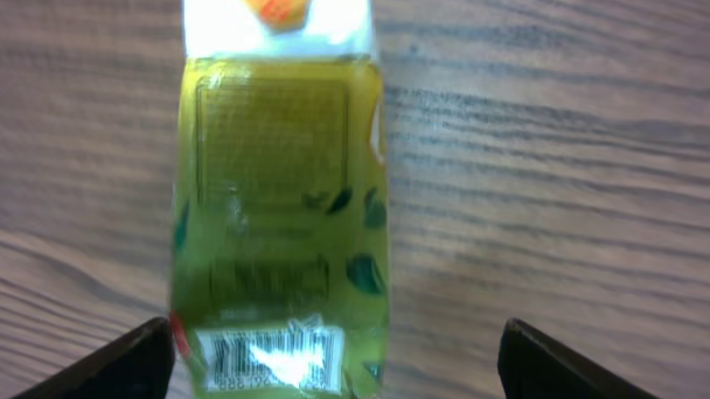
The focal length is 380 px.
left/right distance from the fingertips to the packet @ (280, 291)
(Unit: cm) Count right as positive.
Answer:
-1.2
